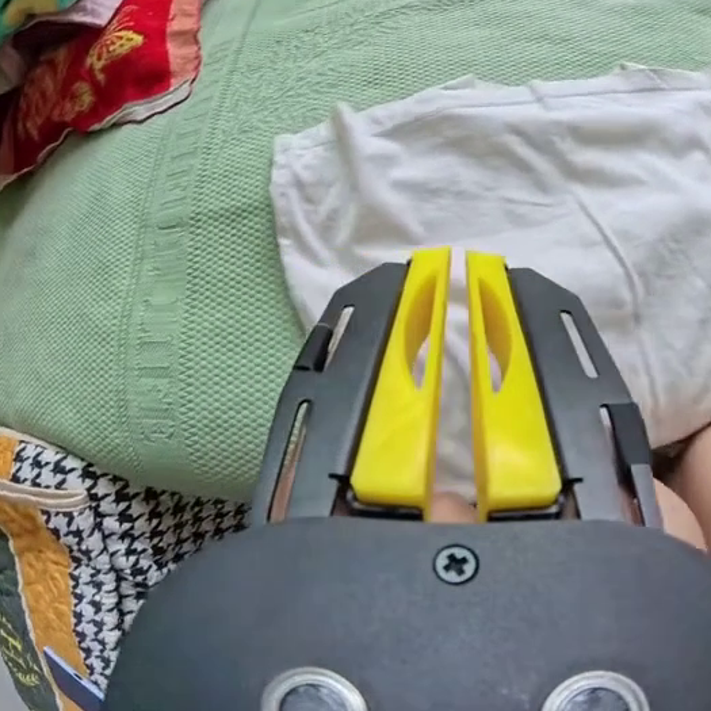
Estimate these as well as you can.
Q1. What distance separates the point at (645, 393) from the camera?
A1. Approx. 0.260 meters

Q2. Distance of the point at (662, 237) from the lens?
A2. Approx. 0.263 meters

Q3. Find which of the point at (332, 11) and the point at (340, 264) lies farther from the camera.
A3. The point at (332, 11)

